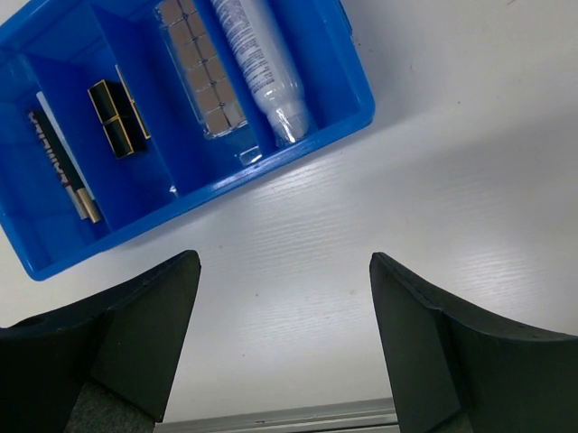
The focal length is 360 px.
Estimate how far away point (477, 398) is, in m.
0.06
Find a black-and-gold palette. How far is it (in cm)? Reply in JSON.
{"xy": [113, 117], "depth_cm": 33.9}
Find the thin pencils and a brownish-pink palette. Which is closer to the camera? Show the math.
Thin pencils: pixel (59, 162), depth ≈ 37.7 cm
Brownish-pink palette: pixel (199, 76), depth ≈ 31.7 cm
Depths: 31.7 < 37.7
Closer: brownish-pink palette
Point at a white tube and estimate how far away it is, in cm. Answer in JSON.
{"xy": [257, 63], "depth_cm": 27.3}
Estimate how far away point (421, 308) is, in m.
0.09
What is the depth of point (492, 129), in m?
0.29
